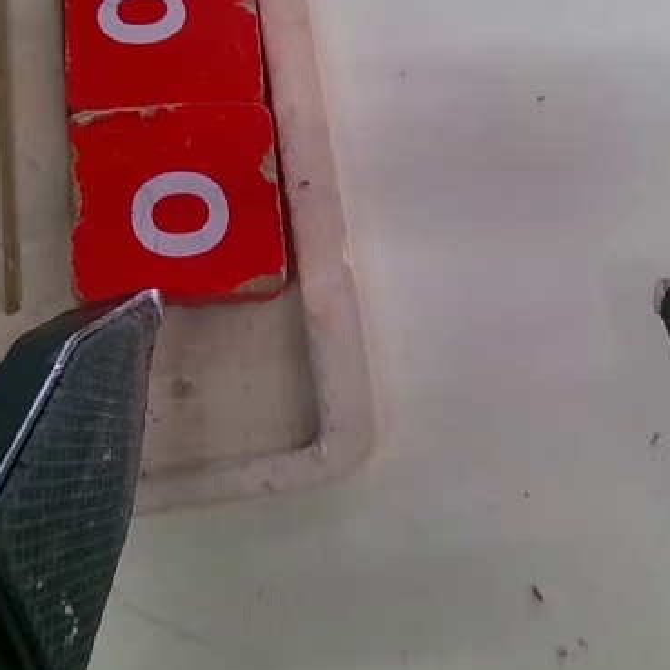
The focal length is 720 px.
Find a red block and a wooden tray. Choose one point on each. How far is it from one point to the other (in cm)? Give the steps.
Red block: at (160, 20), depth ≈ 11.7 cm
Wooden tray: at (260, 393), depth ≈ 10.8 cm
Difference across the image ≈ 6.2 cm
Depth difference = 11.7 - 10.8 = 0.9 cm
Distance = sqrt(difference across the image^2 + depth difference^2) = sqrt(6.2^2 + 0.9^2) = 6.3 cm
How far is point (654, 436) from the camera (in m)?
0.116
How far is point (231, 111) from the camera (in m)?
0.112
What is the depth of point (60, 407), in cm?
6.7
